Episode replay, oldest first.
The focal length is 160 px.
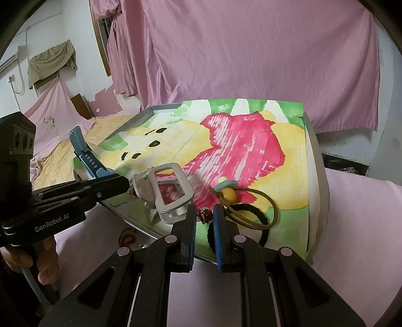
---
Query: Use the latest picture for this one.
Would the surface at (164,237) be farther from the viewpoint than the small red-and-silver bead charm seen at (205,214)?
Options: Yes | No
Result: No
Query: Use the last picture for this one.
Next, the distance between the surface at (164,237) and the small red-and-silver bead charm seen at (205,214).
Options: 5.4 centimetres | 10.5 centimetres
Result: 5.4 centimetres
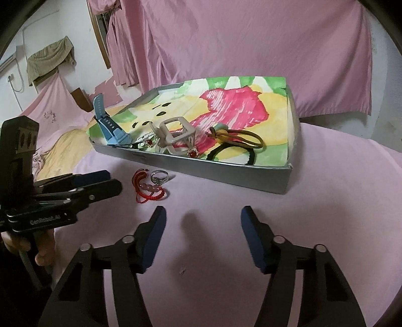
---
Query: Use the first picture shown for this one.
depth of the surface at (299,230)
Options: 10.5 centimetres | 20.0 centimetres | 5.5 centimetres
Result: 10.5 centimetres
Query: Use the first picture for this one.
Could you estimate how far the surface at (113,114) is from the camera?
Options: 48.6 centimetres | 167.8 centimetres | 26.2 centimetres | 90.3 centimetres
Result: 167.8 centimetres
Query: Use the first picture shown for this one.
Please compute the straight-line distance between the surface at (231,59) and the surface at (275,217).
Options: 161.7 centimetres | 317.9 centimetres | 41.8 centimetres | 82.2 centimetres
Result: 82.2 centimetres
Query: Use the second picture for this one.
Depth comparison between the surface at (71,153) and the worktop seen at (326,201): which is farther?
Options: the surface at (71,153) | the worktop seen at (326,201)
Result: the surface at (71,153)
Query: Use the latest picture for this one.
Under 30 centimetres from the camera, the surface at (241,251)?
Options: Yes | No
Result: Yes
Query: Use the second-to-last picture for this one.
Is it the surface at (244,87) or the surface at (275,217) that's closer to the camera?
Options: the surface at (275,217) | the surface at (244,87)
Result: the surface at (275,217)
